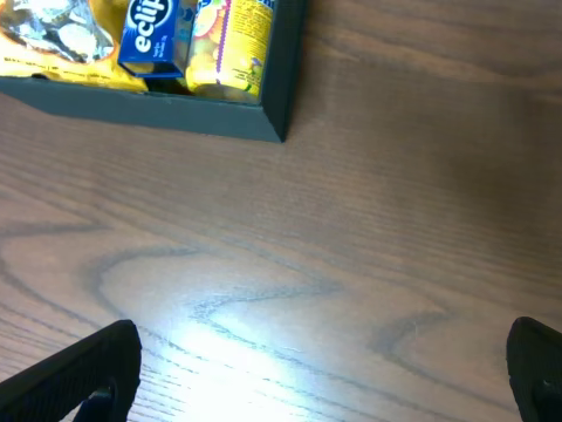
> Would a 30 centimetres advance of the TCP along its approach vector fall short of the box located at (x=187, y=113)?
No.
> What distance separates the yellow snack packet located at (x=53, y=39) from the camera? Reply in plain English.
The yellow snack packet located at (x=53, y=39) has a depth from the camera of 24.0 centimetres.
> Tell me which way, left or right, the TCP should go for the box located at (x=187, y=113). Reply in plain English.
With respect to the fingers, the box located at (x=187, y=113) is located on the left.
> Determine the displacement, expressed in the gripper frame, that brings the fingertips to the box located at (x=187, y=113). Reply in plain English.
The fingertips will meet the box located at (x=187, y=113) after a gripper-frame move of 9.0 centimetres to the left, 2.3 centimetres up and 19.0 centimetres forward.
